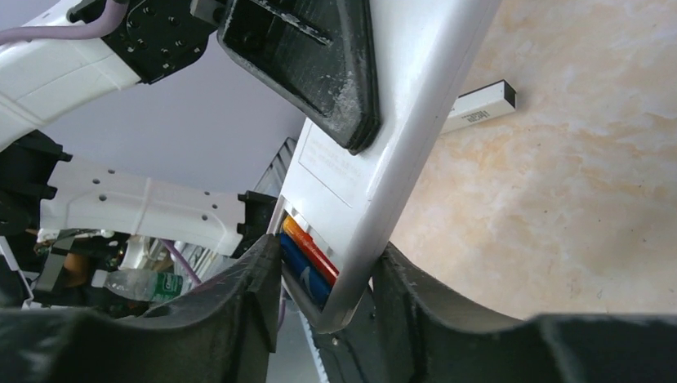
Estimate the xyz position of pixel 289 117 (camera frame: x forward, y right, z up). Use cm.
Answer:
(73.6, -10.3, 15.5)

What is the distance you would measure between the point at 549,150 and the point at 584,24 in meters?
0.129

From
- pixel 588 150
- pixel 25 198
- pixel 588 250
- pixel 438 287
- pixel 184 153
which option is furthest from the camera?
pixel 184 153

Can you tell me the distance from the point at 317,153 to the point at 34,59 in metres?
0.228

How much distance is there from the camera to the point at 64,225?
0.347 m

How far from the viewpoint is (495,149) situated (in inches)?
14.48

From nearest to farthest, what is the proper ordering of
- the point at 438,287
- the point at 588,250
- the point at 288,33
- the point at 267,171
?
the point at 438,287 < the point at 288,33 < the point at 588,250 < the point at 267,171

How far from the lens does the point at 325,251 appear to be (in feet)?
0.403

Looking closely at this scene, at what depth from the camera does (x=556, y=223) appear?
0.985ft

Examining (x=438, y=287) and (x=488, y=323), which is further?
(x=438, y=287)

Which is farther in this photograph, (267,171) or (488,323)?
(267,171)

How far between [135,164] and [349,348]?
524 millimetres

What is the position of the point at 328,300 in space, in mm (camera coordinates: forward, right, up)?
(120, -3, -37)

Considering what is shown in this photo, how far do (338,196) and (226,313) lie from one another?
2.24 inches

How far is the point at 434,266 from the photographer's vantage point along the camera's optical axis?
1.247 ft

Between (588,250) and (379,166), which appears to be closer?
(379,166)

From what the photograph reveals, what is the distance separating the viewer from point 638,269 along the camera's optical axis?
24.9 centimetres

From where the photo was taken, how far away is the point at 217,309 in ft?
0.237

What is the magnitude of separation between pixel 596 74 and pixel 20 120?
47.3 centimetres

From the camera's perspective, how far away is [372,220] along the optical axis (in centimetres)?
10.9

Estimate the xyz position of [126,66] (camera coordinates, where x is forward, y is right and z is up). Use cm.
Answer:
(23.7, -14.5, 8.5)

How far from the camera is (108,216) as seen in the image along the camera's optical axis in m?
0.362

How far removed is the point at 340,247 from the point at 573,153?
0.934ft
